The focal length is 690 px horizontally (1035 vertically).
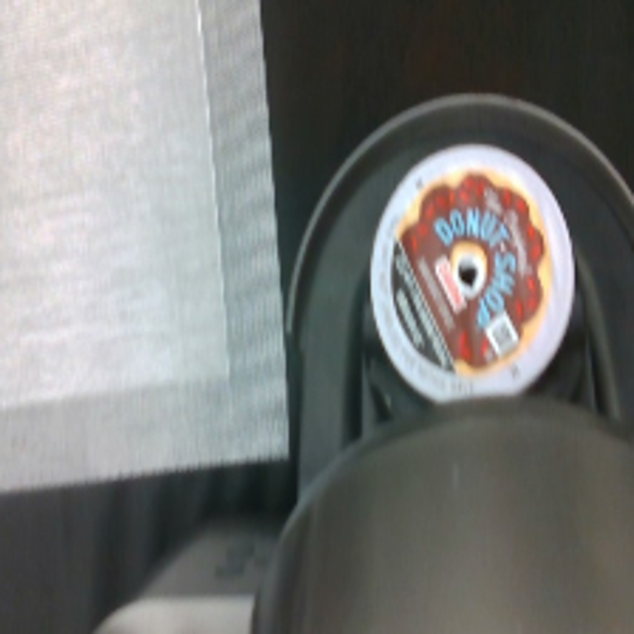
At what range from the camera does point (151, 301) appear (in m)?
0.495

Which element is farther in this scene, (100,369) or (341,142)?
(100,369)

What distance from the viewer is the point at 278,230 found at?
0.478m

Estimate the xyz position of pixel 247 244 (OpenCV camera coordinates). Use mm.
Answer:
(-55, -34, 482)

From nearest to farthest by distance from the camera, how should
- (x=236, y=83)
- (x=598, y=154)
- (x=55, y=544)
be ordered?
(x=598, y=154), (x=236, y=83), (x=55, y=544)

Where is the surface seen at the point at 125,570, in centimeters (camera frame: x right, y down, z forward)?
(-14.5, 12.1, 50.5)

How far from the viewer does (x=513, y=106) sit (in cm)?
44.5

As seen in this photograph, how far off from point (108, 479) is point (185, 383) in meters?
0.075

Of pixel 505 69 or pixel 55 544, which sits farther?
pixel 55 544

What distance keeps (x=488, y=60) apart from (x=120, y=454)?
0.313 m

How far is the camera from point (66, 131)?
19.60 inches

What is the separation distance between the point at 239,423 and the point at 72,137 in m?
0.180

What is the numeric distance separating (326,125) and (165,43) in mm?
119

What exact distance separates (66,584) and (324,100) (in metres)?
0.299

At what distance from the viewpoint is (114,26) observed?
48.8 centimetres

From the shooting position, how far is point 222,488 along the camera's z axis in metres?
0.492

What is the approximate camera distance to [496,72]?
45.1cm

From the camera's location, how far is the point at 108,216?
49.7cm

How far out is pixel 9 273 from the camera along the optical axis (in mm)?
511

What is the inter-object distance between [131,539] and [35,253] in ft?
0.506

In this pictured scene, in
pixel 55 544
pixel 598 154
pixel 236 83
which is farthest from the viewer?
pixel 55 544

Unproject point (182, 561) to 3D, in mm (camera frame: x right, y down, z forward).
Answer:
(-85, 96, 411)
